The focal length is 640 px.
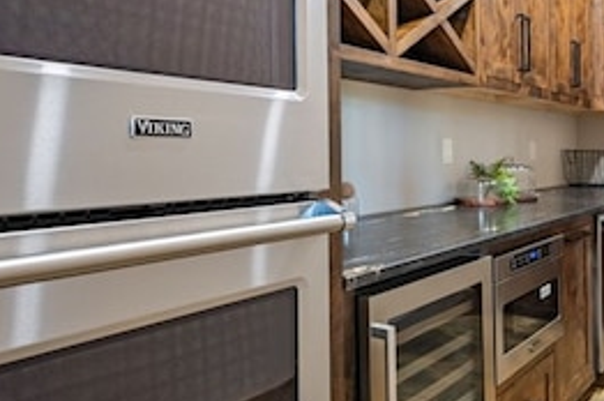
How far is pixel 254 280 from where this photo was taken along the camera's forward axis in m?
1.17

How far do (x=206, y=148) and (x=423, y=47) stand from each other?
1664mm

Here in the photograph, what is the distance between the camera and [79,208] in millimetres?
928

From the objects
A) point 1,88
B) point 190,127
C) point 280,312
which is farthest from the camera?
point 280,312

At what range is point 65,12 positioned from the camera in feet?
3.01

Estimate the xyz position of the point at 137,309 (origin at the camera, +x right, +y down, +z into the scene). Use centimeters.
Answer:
(-22, 15, 101)

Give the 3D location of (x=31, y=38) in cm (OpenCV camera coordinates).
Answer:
(-32, -21, 89)

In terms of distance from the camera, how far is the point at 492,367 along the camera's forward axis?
1.93 meters

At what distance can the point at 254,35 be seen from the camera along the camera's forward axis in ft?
3.78

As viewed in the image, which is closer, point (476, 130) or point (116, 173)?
point (116, 173)

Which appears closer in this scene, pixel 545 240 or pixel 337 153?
pixel 337 153

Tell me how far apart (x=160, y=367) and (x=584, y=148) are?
4.06 metres

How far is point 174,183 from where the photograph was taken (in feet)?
3.38

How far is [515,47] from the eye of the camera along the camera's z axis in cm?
283

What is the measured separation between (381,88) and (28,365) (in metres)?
2.04

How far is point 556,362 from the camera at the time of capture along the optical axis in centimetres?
247

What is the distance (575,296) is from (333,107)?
1805mm

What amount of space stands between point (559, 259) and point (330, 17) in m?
1.61

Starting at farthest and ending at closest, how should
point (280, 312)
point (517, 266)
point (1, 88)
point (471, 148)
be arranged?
1. point (471, 148)
2. point (517, 266)
3. point (280, 312)
4. point (1, 88)

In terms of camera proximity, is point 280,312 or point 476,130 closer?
point 280,312

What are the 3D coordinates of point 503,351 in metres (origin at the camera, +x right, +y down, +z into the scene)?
(0.66, 0.49, 2.05)

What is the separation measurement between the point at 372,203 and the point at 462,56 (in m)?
0.72

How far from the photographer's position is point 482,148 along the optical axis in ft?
11.2
